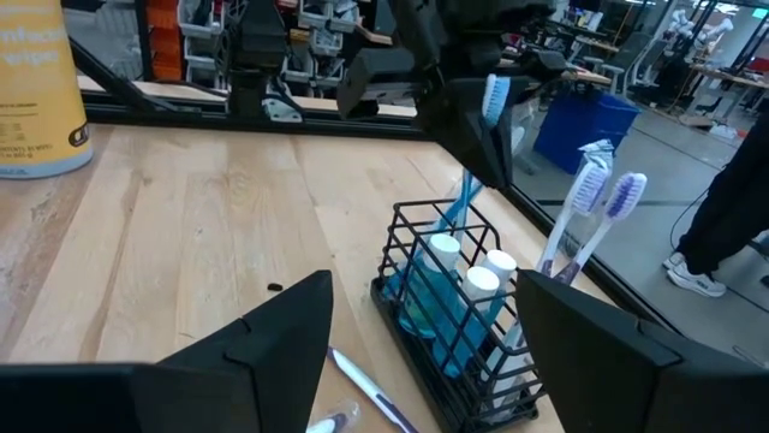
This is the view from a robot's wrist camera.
Query: Which side of the fingers is the blue toothbrush at x=463, y=199 on, and how far over?
(A) 5.3 cm left
(B) 5.3 cm right
Result: B
Query: How far in front of the tool tip does the blue toothbrush at x=463, y=199 sit along the tool axis, ignoring sideways offset?
(A) 10.1 cm
(B) 21.3 cm
Result: B
